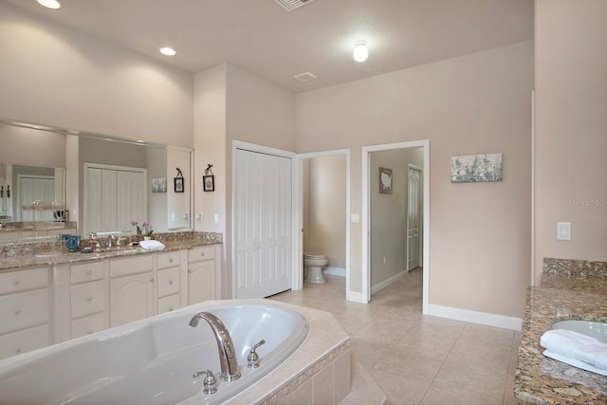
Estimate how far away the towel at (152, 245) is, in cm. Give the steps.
Endpoints: (139, 244), (165, 246)
Real size ≈ 25.5 cm
Size in pixels = √((165 - 139)² + (246 - 244)²) = 26 px
Focal length ≈ 330 px
Distance = focal length × real size / size in pixels = 330 × 25.5 / 26 = 323.7 cm
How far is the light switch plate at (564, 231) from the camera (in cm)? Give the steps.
Endpoints: (563, 221), (563, 240)
Real size ≈ 11.1 cm
Size in pixels = 240 - 221 = 19 px
Distance = focal length × real size / size in pixels = 330 × 11.1 / 19 = 192.8 cm
